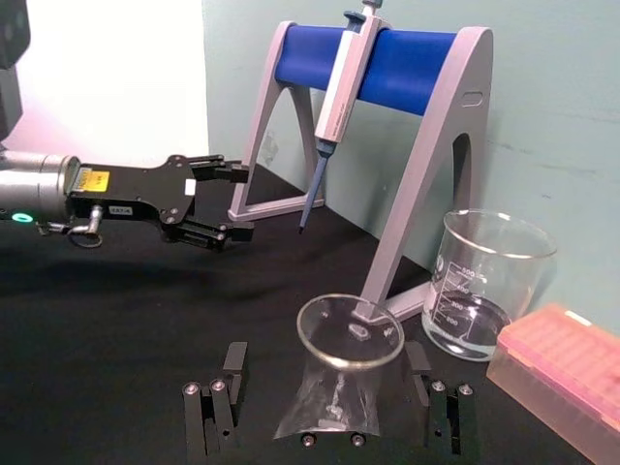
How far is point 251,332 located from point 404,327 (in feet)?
0.510

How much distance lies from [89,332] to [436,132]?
353 mm

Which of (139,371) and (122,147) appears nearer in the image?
(139,371)

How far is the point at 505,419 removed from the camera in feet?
0.984

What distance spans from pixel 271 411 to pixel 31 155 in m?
0.278

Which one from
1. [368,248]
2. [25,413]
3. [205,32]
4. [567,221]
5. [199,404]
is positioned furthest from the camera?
[205,32]

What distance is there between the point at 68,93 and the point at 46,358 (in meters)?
0.783

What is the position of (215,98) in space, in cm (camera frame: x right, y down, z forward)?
(-23.9, -35.0, 99.0)

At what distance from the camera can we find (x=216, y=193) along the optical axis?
67.3 centimetres

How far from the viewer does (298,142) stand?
0.702m

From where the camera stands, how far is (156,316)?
37.5 centimetres

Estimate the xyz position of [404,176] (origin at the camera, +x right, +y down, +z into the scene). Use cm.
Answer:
(8.5, -4.9, 33.4)

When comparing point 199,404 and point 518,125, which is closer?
point 199,404

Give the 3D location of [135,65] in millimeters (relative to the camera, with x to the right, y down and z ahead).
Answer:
(-420, -408, 922)

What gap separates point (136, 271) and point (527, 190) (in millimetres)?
429

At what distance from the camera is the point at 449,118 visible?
30.6 cm

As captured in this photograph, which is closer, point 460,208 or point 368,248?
point 460,208

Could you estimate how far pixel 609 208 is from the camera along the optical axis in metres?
0.319

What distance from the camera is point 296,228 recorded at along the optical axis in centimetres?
57.7

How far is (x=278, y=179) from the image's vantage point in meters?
0.764

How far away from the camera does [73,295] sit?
392 mm

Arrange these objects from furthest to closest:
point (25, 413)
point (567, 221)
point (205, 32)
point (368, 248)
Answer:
point (205, 32)
point (368, 248)
point (567, 221)
point (25, 413)

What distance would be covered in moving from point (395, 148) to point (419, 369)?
1.327ft
